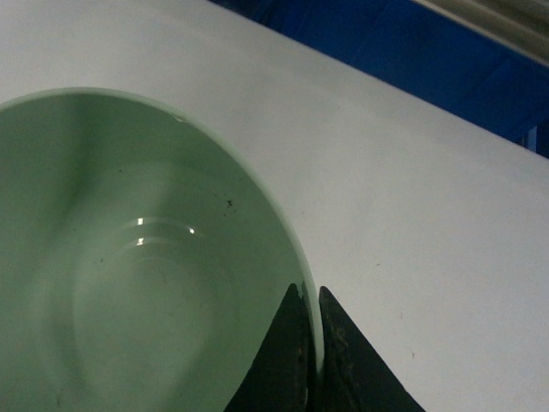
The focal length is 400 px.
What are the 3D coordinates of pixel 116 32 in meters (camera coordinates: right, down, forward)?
(-0.120, -0.131, 0.305)

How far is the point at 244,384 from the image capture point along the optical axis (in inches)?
2.67

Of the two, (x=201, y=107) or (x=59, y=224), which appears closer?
(x=59, y=224)

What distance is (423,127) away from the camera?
0.34m

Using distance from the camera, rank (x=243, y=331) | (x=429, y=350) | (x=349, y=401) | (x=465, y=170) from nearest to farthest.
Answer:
1. (x=349, y=401)
2. (x=243, y=331)
3. (x=429, y=350)
4. (x=465, y=170)

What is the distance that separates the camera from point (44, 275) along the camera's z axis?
138 millimetres

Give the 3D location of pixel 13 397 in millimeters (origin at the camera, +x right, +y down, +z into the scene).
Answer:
(-81, 60, 125)

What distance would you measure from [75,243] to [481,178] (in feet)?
1.00

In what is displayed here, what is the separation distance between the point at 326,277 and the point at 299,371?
19.7 cm

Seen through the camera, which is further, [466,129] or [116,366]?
[466,129]

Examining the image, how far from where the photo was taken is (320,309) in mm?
85

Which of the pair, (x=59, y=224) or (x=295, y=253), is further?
(x=59, y=224)

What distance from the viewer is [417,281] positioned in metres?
0.28

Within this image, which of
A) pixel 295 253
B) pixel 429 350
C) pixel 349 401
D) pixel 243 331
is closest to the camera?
pixel 349 401

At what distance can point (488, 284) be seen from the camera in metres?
0.29

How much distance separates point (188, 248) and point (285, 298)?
0.06m

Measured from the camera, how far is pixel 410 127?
334 mm

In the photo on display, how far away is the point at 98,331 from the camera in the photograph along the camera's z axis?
0.14 meters

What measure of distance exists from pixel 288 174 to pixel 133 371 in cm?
18.1

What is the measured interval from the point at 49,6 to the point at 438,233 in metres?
0.33

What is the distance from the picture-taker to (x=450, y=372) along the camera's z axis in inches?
10.14

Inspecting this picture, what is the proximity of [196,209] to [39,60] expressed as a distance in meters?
0.23

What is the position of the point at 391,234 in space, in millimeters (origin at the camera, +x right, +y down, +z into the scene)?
(82, 20, 288)
